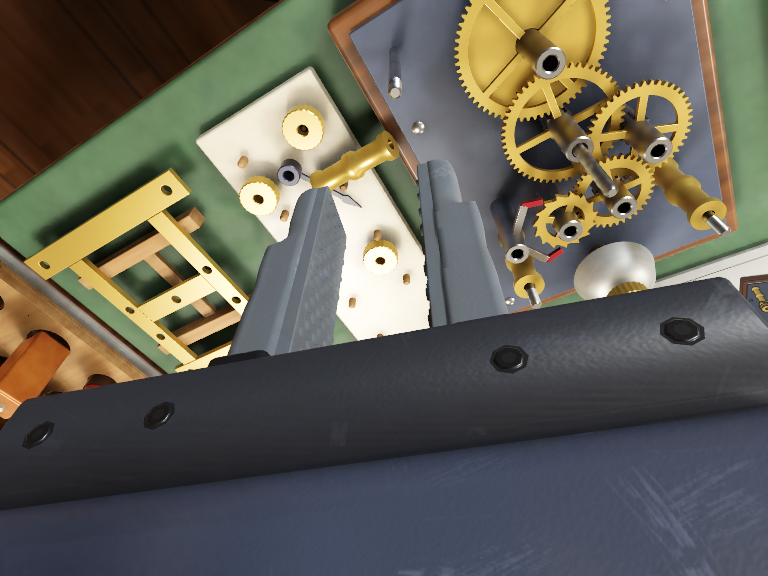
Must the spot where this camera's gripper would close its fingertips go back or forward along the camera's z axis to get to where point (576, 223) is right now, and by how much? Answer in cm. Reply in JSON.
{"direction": "forward", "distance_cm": 11.1}

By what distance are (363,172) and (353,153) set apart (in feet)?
0.043

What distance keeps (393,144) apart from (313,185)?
0.059 meters

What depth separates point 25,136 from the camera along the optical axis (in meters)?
1.147

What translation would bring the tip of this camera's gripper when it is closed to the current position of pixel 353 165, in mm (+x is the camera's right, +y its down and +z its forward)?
(-18, -49, 146)

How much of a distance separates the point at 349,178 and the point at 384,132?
0.036 m

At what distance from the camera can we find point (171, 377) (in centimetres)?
7.6

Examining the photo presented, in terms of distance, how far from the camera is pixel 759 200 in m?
0.344

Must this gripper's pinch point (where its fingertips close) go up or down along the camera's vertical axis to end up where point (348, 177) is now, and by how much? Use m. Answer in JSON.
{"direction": "up", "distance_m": 0.043}

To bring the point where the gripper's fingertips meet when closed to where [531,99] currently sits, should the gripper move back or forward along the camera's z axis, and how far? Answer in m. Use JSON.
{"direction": "forward", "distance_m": 0.111}

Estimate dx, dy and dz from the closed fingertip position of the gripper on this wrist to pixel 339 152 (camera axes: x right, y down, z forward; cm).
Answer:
(-2.8, -6.2, 16.3)

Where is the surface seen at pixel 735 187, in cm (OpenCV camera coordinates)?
(24.8, -7.1, 33.8)

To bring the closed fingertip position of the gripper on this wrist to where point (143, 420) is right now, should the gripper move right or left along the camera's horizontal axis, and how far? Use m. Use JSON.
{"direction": "left", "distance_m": 0.034}

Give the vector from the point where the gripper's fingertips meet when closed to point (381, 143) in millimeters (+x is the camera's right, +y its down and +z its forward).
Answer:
(0, -59, 133)

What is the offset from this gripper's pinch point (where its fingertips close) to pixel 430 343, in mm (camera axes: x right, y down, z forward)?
(8, 35, -86)

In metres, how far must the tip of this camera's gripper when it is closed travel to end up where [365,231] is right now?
0.201

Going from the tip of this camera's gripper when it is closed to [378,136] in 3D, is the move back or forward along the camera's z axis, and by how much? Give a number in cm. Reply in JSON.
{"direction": "forward", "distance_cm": 13.5}

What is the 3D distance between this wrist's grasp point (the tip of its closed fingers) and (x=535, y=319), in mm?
96

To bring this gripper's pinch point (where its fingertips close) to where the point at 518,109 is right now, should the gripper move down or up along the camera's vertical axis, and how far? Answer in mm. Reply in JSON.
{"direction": "up", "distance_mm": 69}

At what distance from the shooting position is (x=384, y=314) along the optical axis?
403 mm
